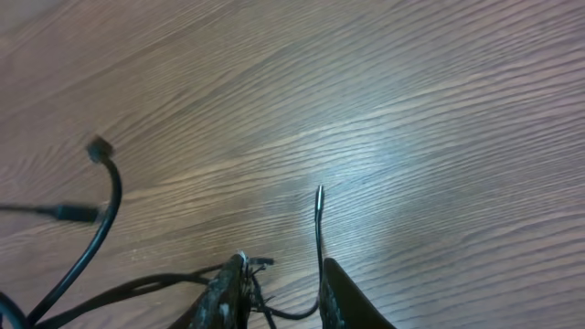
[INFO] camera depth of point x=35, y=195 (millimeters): 490
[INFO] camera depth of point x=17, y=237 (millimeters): 490
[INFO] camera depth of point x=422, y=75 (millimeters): 341
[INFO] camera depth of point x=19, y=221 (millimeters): 493
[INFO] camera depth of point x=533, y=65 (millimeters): 311
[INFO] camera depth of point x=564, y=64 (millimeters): 304
